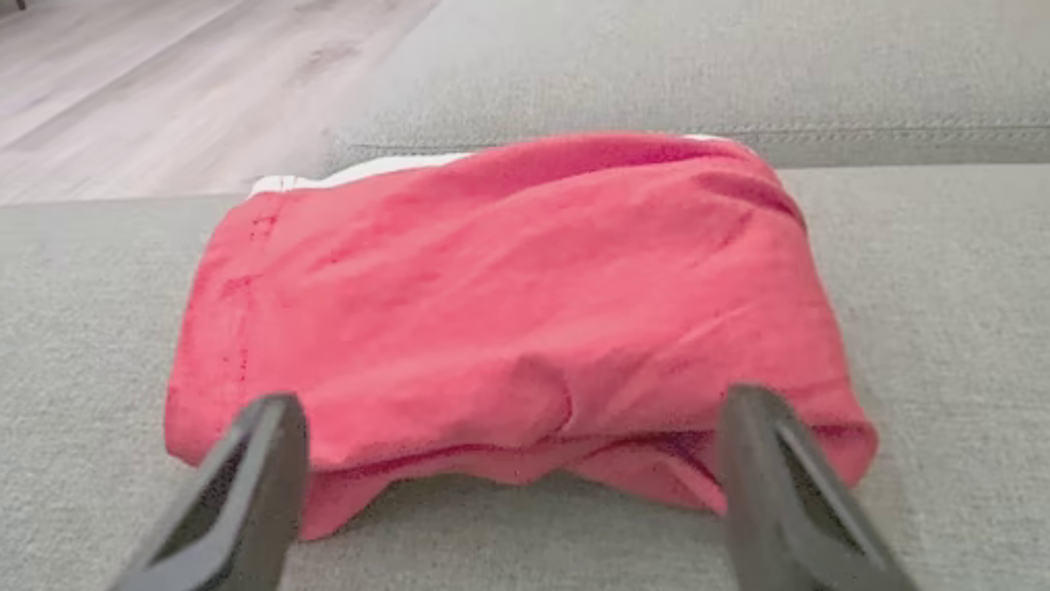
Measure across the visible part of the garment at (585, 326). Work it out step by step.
Actual span ≈ 16.1 cm
Endpoints: (177, 356), (830, 309)
Span in pixels = √((830 − 177)² + (356 − 309)²) = 655 px
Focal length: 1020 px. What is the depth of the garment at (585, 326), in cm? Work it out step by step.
Depth = focal length × actual span ÷ span in pixels = 1020 × 16.1 ÷ 655 = 25.1 cm
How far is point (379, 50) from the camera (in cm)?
208.8
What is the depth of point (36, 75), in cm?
222.6
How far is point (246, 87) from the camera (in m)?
1.957
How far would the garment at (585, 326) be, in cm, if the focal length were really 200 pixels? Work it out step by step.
Depth = focal length × actual span ÷ span in pixels = 200 × 16.1 ÷ 655 = 4.9 cm
